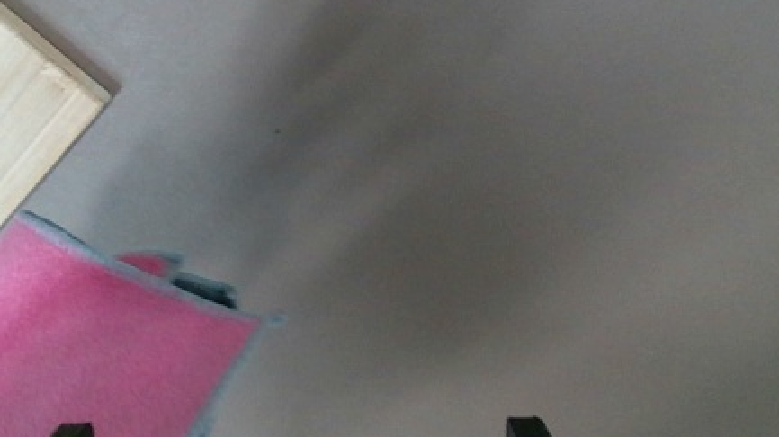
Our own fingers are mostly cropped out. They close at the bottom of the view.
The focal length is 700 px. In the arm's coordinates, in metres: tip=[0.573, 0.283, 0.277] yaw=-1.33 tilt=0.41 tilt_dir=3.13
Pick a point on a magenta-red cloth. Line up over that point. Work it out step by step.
Magenta-red cloth: at (63, 335)
Going straight down, the gripper lands at: (376, 47)
Offset right in the picture ≈ -0.093 m
Offset up in the picture ≈ -0.030 m
Picture right, in the arm's axes = (cos(yaw), sin(yaw)) = (cos(-1.33), sin(-1.33)) = (0.238, -0.971)
Picture up, in the arm's axes = (-sin(yaw), cos(yaw)) = (0.971, 0.238)
Move = offset right × picture right + offset up × picture up = -0.093 × (0.238, -0.971) + (-0.030) × (0.971, 0.238) = (-0.051, 0.083) m
Goal = tip + move = (0.573, 0.283) + (-0.051, 0.083) = (0.522, 0.366) m
Distance to move = √((-0.051)² + 0.083²) = 0.097 m
Lined up before the move (within 0.02 m)? 0.097 ≥ 0.02, so no
